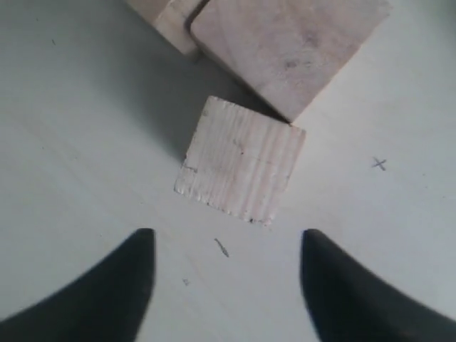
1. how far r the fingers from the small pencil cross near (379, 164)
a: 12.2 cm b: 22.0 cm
a: 12.2 cm
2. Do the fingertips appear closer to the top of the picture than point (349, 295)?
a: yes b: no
a: yes
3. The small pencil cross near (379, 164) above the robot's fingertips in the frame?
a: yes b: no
a: yes
